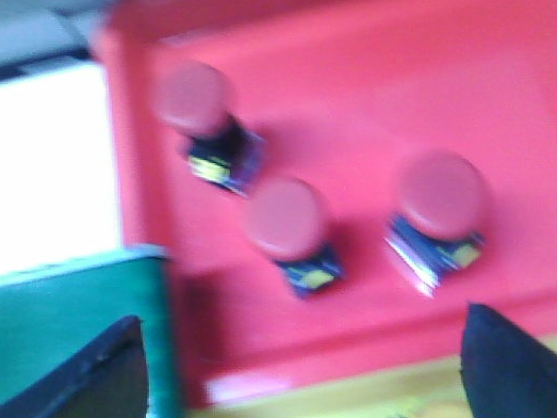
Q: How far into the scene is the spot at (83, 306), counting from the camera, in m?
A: That's 0.235 metres.
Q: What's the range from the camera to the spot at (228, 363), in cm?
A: I'd say 28.2 centimetres.
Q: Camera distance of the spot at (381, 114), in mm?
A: I'd say 321 millimetres.
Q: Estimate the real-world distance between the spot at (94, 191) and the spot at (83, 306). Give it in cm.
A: Around 11.8 centimetres, point to point.
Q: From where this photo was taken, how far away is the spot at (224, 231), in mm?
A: Its depth is about 310 millimetres.
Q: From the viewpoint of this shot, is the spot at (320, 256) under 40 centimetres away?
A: yes
